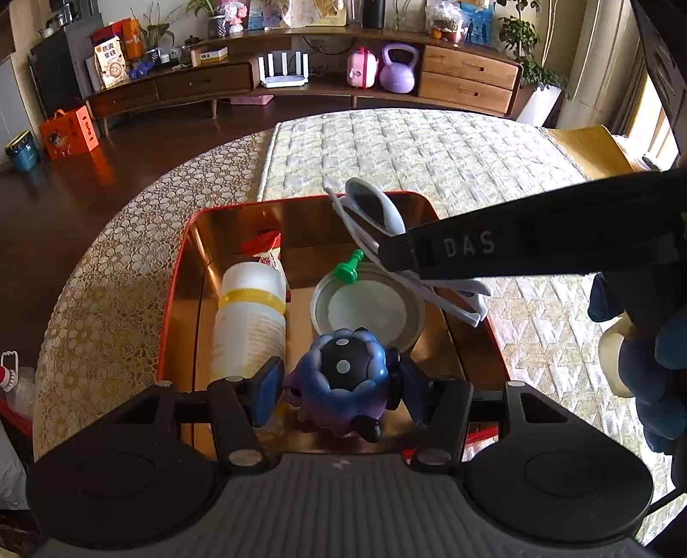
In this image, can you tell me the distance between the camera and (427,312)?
236 mm

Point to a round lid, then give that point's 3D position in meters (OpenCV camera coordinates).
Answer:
[369, 307], at (0.019, 0.014, 0.212)

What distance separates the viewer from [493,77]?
47.63 inches

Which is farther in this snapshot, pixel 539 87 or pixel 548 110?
pixel 548 110

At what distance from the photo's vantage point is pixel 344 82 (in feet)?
4.75

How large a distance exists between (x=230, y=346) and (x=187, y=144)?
156.7 cm

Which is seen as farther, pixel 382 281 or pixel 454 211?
pixel 454 211

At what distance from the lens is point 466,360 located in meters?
0.20

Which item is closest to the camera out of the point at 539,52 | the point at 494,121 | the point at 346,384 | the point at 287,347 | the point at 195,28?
the point at 346,384

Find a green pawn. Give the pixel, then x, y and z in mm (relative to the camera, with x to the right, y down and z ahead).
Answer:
(349, 268), at (6, -12, 217)

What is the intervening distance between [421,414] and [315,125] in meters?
0.43

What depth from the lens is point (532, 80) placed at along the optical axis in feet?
3.77

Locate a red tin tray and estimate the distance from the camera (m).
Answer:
(174, 291), 0.178 m

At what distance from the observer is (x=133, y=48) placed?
1254 mm

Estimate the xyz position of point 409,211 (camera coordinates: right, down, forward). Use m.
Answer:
(0.054, -0.059, 0.243)

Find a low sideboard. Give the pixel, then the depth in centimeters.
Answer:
[326,86], 141.8 centimeters

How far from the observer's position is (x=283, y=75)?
1447 mm

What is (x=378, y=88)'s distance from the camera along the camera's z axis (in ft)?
4.58

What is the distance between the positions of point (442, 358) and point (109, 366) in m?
0.26

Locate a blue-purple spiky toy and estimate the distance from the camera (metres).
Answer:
[344, 381], 0.131 metres

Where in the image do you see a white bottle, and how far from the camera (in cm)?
(250, 318), 17.7 cm

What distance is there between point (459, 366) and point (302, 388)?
12.5 cm

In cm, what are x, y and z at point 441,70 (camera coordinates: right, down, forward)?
(48.5, -103.5, 123.3)
